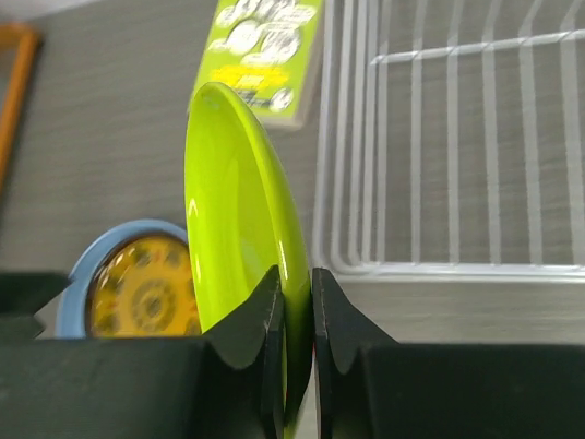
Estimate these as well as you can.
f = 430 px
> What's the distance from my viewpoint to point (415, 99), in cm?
39.6
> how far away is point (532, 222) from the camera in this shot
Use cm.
33.7
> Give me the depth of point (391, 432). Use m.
0.032
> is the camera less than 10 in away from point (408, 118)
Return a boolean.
false
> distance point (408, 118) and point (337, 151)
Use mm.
73
